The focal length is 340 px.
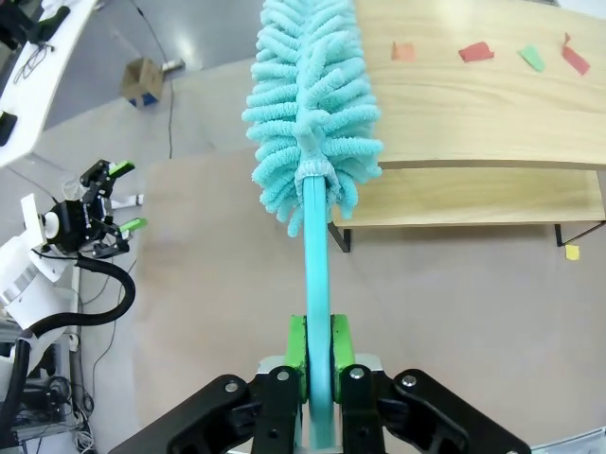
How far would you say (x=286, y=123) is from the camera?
14.3 cm

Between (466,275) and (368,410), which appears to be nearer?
(368,410)

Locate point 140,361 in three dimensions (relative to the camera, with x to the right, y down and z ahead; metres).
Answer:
(-0.334, 0.265, 0.625)

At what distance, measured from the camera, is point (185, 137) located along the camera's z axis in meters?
1.802

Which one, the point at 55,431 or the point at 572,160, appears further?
the point at 55,431

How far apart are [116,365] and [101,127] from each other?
5.199 feet

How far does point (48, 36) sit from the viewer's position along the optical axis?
1.102 m

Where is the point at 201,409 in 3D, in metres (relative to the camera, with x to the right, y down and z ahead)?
(-0.028, 0.050, 0.086)

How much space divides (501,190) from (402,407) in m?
0.388

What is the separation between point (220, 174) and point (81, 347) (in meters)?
1.697

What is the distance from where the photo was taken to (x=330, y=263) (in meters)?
0.583

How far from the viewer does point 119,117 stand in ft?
6.562

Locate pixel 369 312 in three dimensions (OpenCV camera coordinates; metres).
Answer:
(0.114, 0.129, 0.550)

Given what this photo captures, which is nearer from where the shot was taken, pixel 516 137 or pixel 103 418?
pixel 516 137

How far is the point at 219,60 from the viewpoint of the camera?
1.896 m

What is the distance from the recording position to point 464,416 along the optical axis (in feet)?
0.255

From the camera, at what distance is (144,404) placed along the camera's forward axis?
0.602 meters

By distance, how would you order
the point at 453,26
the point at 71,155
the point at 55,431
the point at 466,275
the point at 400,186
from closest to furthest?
1. the point at 453,26
2. the point at 400,186
3. the point at 466,275
4. the point at 55,431
5. the point at 71,155

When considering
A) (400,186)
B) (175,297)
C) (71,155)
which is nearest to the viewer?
(400,186)

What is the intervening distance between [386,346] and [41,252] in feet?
1.851

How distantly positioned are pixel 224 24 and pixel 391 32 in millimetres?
2200

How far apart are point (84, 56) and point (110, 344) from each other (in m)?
2.531

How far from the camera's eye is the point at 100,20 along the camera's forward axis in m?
2.482
